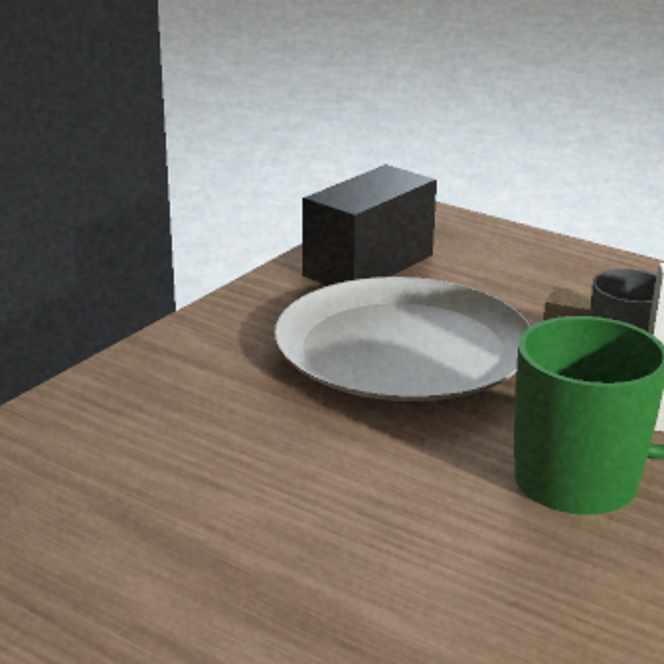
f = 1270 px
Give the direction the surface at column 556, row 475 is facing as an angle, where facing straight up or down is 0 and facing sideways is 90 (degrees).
~85°
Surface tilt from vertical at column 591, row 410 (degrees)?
~1°
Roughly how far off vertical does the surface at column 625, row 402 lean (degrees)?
~1°
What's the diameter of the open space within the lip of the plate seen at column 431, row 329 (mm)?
~197 mm
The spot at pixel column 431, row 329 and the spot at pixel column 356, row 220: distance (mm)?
~112 mm
